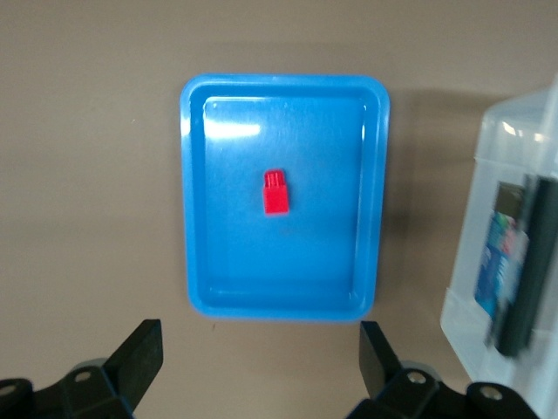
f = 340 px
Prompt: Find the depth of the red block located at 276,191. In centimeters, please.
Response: 44.4 cm

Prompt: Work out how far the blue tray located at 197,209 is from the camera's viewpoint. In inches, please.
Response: 18.3 in

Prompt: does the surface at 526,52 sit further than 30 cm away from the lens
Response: yes

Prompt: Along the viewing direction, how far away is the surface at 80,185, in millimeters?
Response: 480 mm

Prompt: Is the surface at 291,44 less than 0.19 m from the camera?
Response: no

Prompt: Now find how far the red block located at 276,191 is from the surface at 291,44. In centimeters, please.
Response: 19.0 cm

